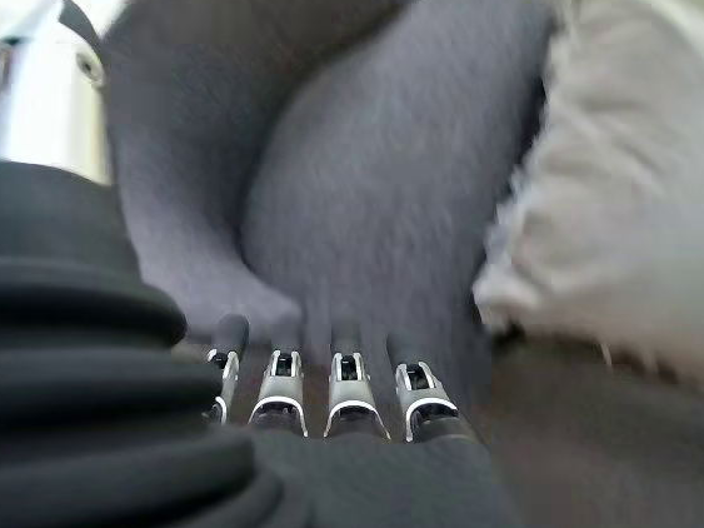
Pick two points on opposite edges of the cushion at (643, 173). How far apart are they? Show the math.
Physical size ≈ 33.3 cm
Opposite edges: (600, 344), (687, 1)
Size in the image = √((687 - 600)² + (344 - 1)²) = 354 px
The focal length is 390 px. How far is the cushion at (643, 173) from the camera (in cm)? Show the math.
Depth = focal length × physical size / size in the image = 390 × 33.3 / 354 = 36.7 cm
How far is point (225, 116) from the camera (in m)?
0.86
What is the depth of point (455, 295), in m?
0.40
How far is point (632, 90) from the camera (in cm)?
36.9
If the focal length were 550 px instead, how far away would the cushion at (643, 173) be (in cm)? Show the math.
Depth = focal length × physical size / size in the image = 550 × 33.3 / 354 = 51.7 cm
